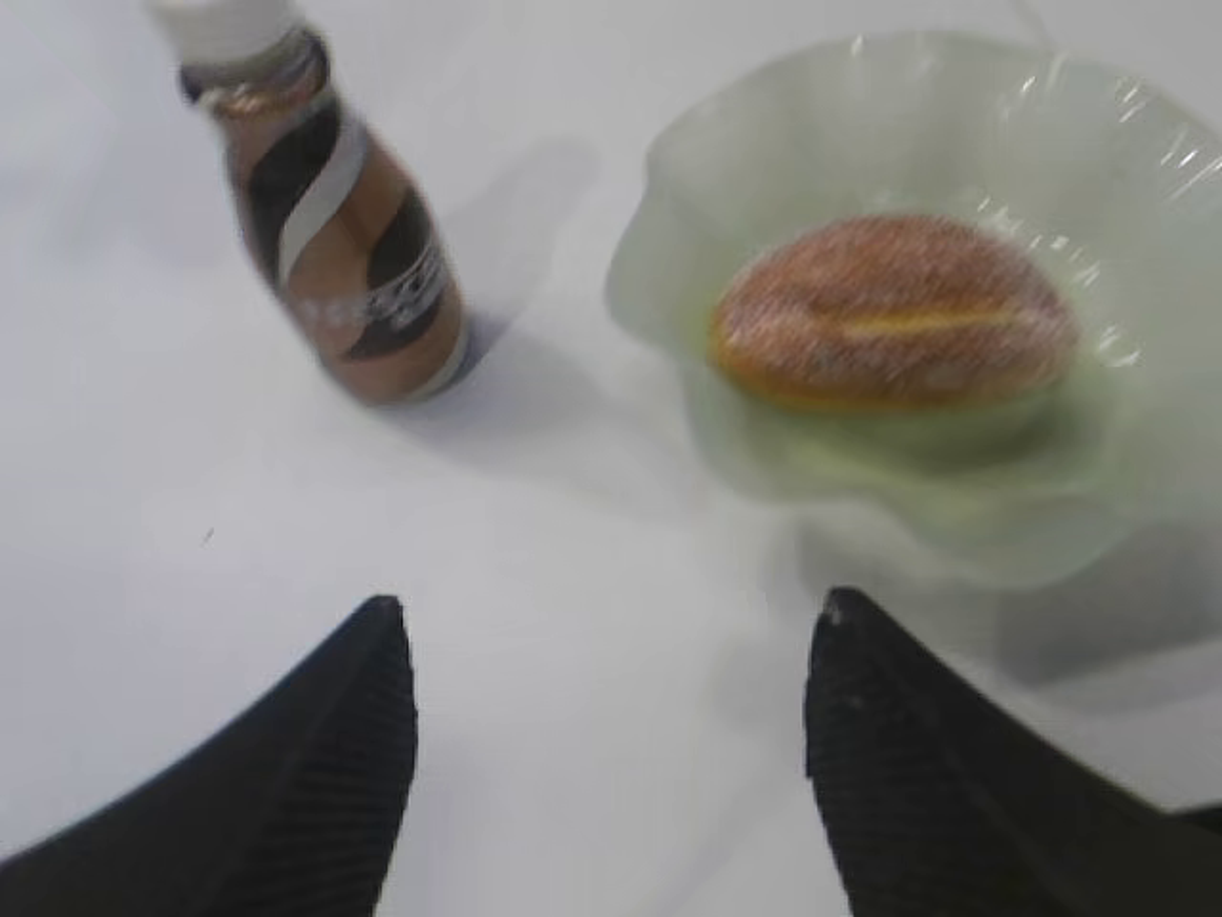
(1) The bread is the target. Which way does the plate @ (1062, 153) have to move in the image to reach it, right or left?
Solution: Left
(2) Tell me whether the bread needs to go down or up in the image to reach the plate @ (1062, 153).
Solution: Up
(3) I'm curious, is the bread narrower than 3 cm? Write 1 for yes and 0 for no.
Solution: 0
